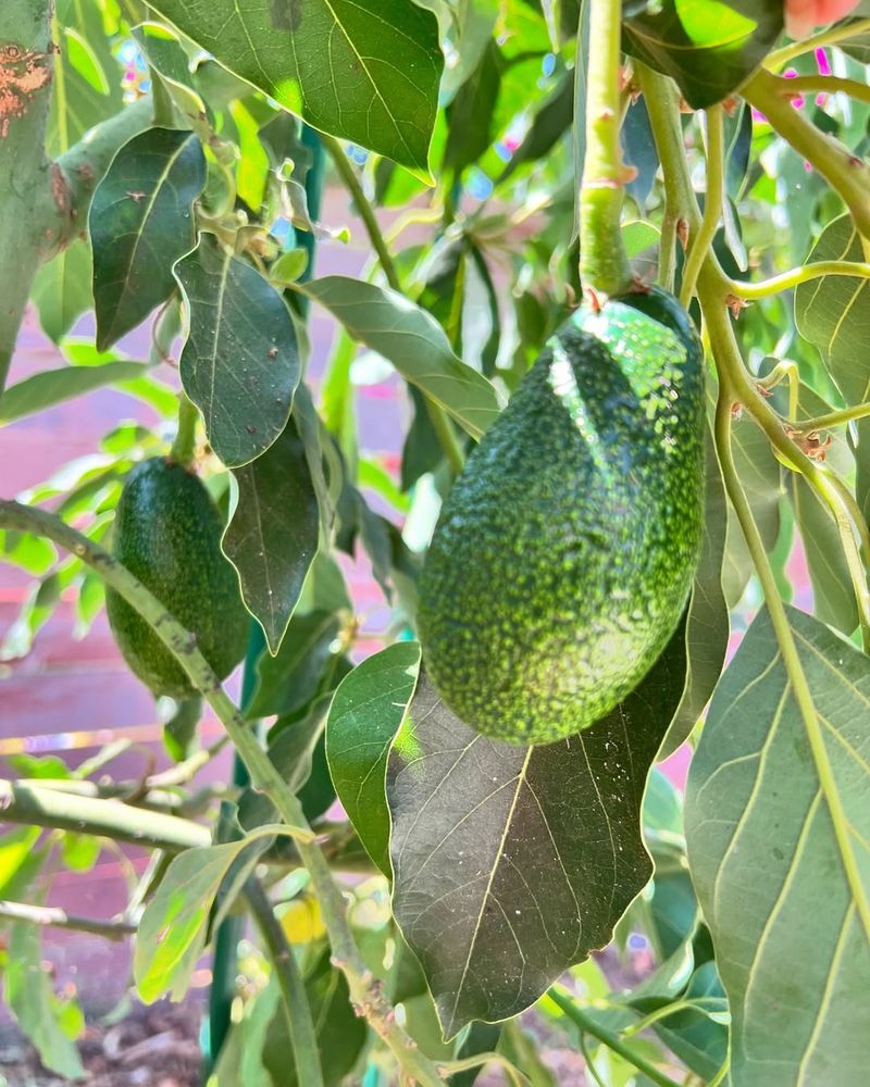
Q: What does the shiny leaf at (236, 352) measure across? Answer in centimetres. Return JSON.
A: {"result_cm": 3.2}
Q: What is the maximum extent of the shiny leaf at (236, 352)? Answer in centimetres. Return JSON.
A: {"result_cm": 6.3}
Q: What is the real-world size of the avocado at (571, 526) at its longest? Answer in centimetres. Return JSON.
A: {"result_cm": 9.9}
